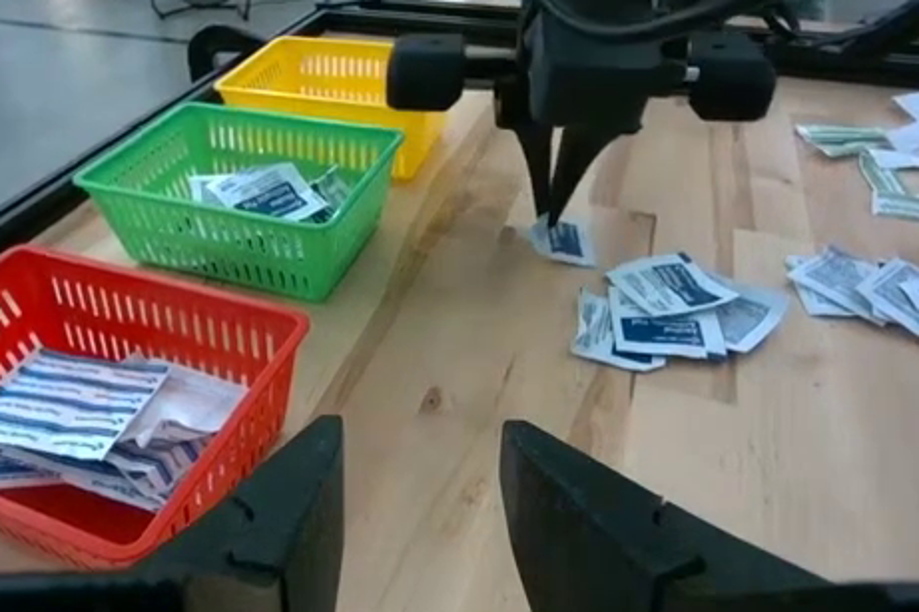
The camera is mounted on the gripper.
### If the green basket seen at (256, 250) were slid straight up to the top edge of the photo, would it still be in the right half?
No

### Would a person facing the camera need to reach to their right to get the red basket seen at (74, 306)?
Yes

